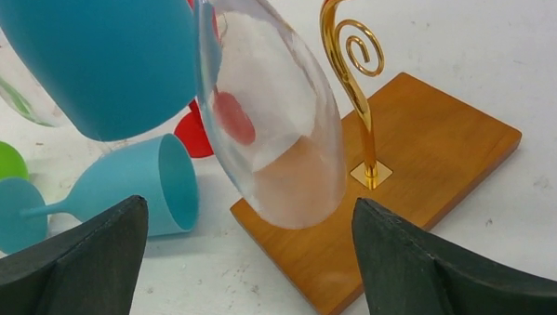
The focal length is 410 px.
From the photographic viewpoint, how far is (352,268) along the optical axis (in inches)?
11.28

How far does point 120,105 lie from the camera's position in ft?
0.576

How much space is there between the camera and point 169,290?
1.075 feet

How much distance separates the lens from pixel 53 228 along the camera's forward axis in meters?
0.394

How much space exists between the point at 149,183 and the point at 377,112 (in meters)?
0.208

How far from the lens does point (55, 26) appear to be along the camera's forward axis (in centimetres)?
14.9

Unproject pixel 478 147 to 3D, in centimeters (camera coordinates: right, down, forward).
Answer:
(15.7, -0.8, 32.5)

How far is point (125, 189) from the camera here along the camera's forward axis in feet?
1.021

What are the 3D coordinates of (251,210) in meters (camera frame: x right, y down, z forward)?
(-0.023, 0.044, 0.334)

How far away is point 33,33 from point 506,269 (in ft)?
0.569

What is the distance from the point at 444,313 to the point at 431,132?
0.284 metres

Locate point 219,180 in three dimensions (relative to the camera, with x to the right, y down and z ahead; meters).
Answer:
(-0.057, 0.022, 0.386)

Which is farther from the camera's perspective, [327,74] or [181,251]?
[327,74]

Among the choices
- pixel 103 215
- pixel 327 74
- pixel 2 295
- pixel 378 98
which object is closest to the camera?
pixel 2 295

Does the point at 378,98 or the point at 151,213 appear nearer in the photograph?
the point at 151,213

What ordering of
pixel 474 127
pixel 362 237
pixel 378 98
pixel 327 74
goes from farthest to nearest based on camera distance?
1. pixel 327 74
2. pixel 378 98
3. pixel 474 127
4. pixel 362 237

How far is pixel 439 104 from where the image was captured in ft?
1.179

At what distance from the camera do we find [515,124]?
35.5 centimetres

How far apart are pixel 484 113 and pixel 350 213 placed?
143 mm

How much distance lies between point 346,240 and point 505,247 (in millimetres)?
112

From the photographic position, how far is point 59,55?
0.515ft

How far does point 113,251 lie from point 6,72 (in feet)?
0.814
